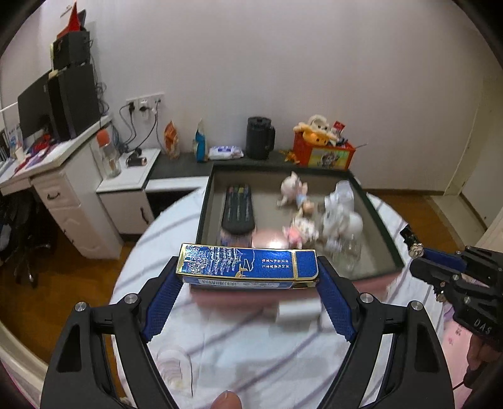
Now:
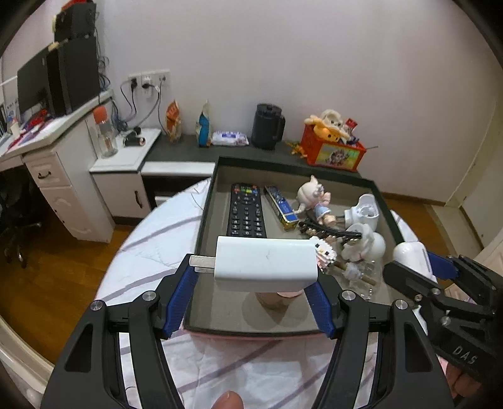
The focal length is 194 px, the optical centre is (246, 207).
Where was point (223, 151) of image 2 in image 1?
[219, 162]
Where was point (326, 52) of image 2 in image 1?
[307, 61]
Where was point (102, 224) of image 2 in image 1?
[111, 241]
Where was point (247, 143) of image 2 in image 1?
[242, 155]
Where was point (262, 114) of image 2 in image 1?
[253, 126]
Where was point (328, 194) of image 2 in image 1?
[305, 184]
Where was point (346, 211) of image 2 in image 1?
[326, 198]
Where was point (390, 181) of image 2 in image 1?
[385, 177]
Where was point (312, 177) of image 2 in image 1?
[292, 172]
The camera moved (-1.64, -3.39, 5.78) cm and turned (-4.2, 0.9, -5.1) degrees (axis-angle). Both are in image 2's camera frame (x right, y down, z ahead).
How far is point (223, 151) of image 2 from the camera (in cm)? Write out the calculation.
In image 1: (219, 162)
Lens distortion: small
Without the rotation = (219, 162) rotated by (4.2, -0.9, 5.1) degrees = (220, 144)
Disparity in y = 144 − 151 = -7 px, too small to triangulate
Estimated depth ≈ 95.5 cm
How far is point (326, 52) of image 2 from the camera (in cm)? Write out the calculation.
In image 1: (307, 61)
Lens distortion: too large to triangulate
Estimated depth ≈ 71.4 cm
